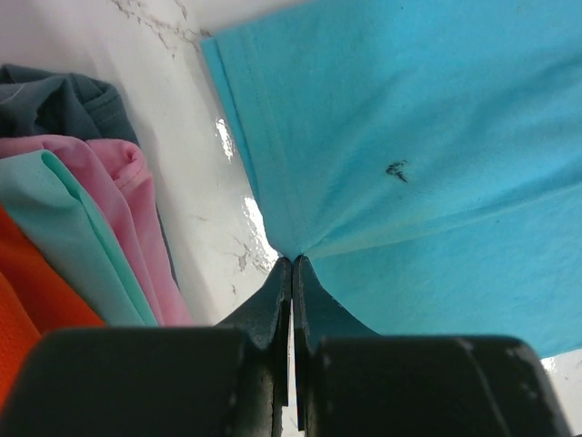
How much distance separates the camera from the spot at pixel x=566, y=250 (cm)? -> 24.8
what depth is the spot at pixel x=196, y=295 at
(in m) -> 0.238
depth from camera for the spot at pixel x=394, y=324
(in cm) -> 25.7
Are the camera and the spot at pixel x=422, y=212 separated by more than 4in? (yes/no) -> Yes
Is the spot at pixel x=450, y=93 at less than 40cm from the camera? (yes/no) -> Yes
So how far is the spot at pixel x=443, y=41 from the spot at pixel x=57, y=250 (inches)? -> 8.3
